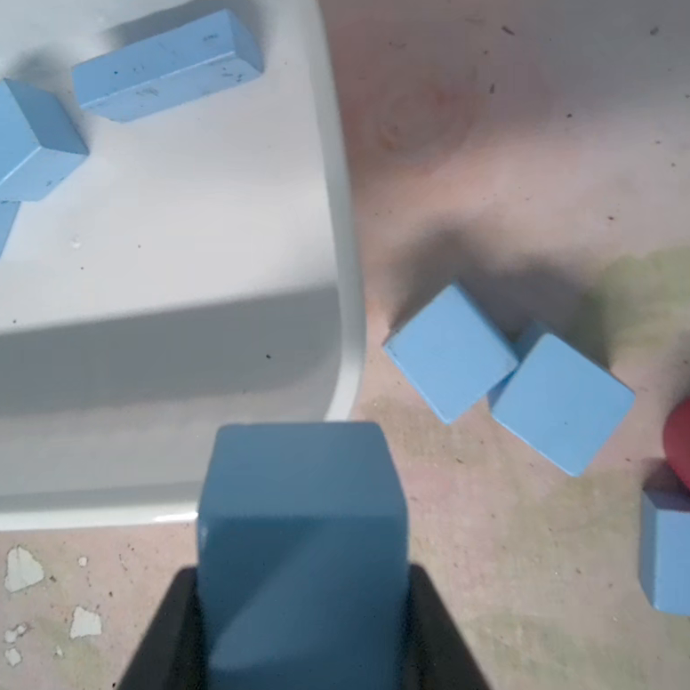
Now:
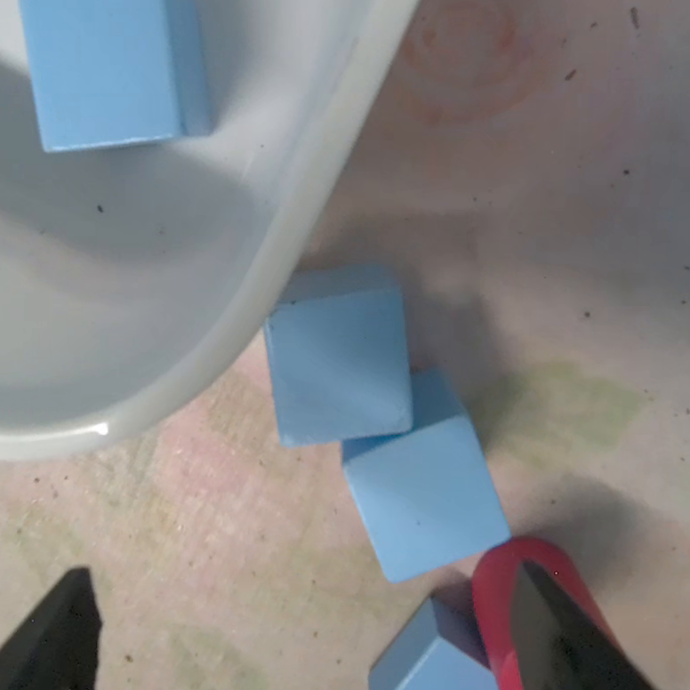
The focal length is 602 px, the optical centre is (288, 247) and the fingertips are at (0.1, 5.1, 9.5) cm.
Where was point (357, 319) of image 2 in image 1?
[442, 317]
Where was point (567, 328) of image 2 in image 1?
[604, 235]
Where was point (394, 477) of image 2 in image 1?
[529, 402]
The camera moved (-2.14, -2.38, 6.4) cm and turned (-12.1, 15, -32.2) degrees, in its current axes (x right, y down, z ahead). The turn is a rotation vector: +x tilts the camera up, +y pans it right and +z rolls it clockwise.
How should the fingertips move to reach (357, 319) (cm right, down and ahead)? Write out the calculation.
Match in image 1: (442, 317)
Lens distortion: small
With the camera's turn undone = (442, 317) rotated by (12.1, -15, 32.2) degrees = (264, 221)
Shift in y = 221 - 319 = -98 px
Pixels from centre = 221 - 247 = -26 px
Depth = (focal length · move down - pixels from centre · move ahead) / shift = (602 · (-2.38) - (-26) · 6.4) / (-98) = (-1432.76 - (-166.4)) / (-98) = -1266.36 / (-98) = 12.9 cm
Right of the camera = (x - centre x) · depth / focal length = (357 - 288) · 12.9 / 602 = 1.5 cm
Down from the camera = (y - centre y) · depth / focal length = (319 - 247) · 12.9 / 602 = 1.5 cm
Offset = (right, down, depth) - fingertips = (1.5, 1.5, 12.9) - (0.1, 5.1, 9.5) = (1.4, -3.6, 3.4) cm
If I closed now, would that point be between the fingertips? no
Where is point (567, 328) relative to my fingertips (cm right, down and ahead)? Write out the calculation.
Match in image 1: (604, 235)
Lens distortion: small
With the camera's turn undone = (604, 235) rotated by (12.1, -15, 32.2) degrees = (426, 234)
Shift in x = 426 - 567 = -141 px
Pixels from centre = 426 - 288 = 138 px
Depth = (focal length · move right - pixels from centre · move ahead) / shift = (602 · (-2.14) - 138 · 6.4) / (-141) = (-1288.28 - 883.2) / (-141) = -2171.48 / (-141) = 15.4 cm
Right of the camera ≈ 7.1 cm
Down from the camera ≈ 1.9 cm
Offset = (right, down, depth) - fingertips = (7.1, 1.9, 15.4) - (0.1, 5.1, 9.5) = (7.0, -3.2, 5.9) cm
If I closed now, would that point be between the fingertips? no
